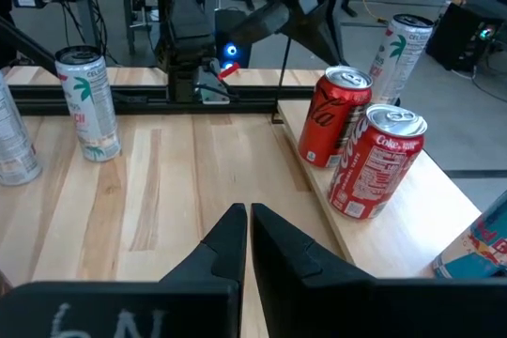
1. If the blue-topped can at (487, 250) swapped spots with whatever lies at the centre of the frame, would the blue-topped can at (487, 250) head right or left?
left
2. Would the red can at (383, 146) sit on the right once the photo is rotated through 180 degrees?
no
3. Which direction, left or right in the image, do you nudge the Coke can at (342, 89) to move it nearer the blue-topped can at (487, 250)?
right
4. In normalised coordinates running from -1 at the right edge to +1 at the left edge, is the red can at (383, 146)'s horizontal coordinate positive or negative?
negative
